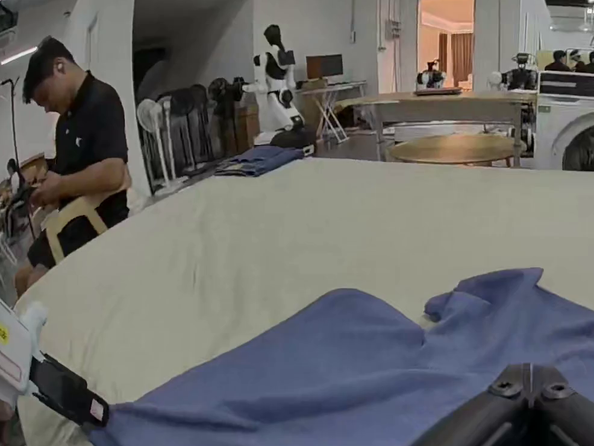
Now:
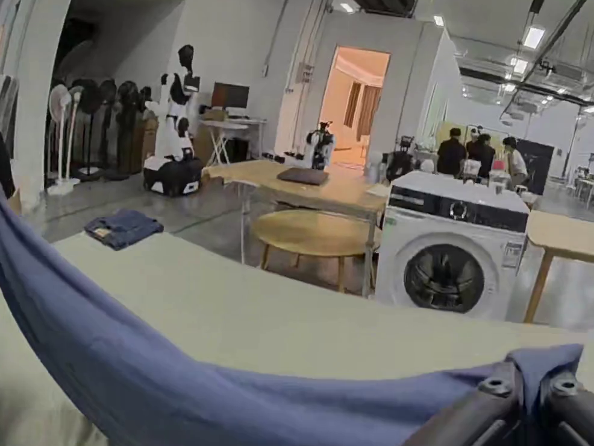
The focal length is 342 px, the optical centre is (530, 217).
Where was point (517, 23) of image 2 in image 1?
out of view
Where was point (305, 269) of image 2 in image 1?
hidden
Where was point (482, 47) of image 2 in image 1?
out of view
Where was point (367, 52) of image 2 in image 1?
out of view
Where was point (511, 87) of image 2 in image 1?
out of view
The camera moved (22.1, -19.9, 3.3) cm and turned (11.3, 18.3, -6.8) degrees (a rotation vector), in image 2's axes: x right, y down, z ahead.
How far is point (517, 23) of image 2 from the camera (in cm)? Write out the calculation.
Same point in image 1: out of view, so can't triangulate
Estimated depth ≈ 805.1 cm
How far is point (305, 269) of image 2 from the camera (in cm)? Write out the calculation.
Same point in image 1: hidden, so can't triangulate
Estimated depth ≈ 196.4 cm
